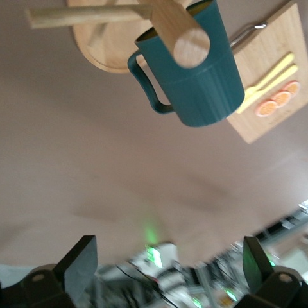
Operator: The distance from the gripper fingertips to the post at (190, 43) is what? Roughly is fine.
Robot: 5 in.
